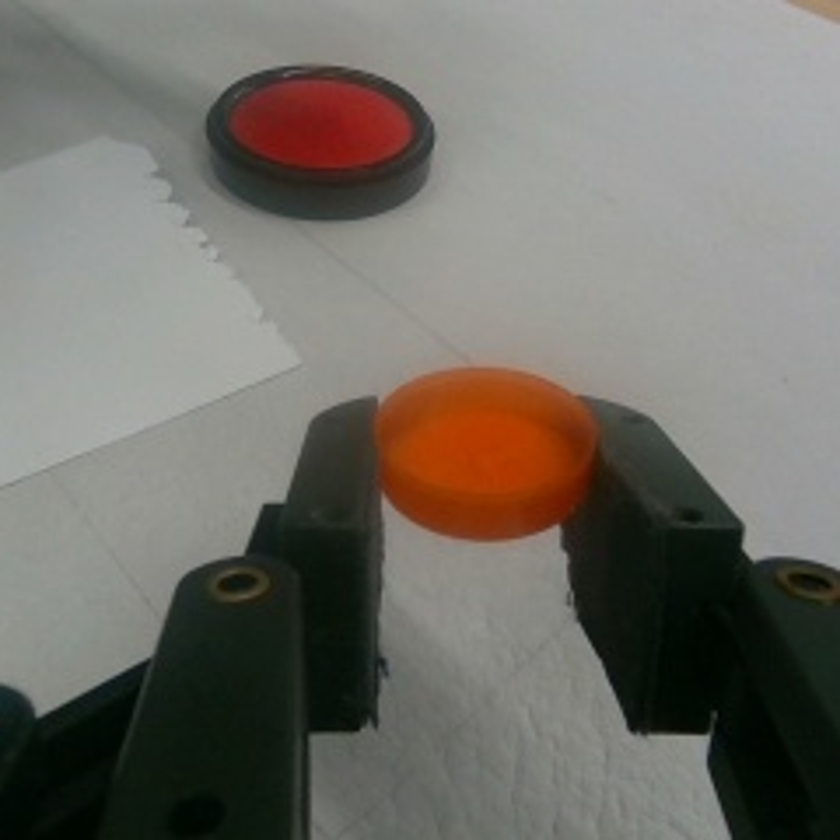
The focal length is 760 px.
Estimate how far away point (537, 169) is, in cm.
24.6
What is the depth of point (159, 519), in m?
0.151
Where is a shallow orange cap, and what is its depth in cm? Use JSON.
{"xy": [484, 432], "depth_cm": 8.4}
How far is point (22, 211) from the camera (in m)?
0.208
